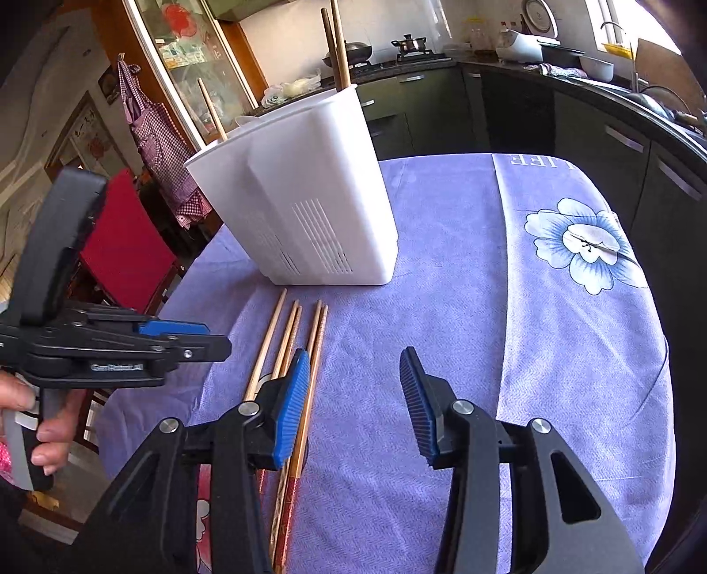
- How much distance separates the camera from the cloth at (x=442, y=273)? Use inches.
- 8.9 in
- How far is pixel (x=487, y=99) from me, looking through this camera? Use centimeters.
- 94.3 cm
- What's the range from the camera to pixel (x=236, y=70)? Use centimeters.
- 120.7 cm
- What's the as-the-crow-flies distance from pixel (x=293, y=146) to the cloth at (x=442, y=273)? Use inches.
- 6.2 in
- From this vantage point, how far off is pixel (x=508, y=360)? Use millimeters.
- 159 mm
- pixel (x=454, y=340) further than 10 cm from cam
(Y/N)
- Y
